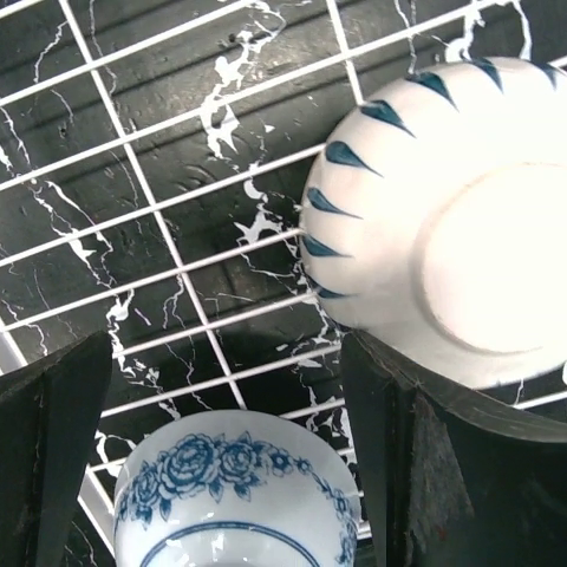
Work out how far the gripper fingertips are from the blue floral bowl near x=233, y=487. Answer: Approximately 65 mm
Work out how far the gripper fingertips are from the blue-and-white bowl near x=464, y=217. Answer: Approximately 79 mm
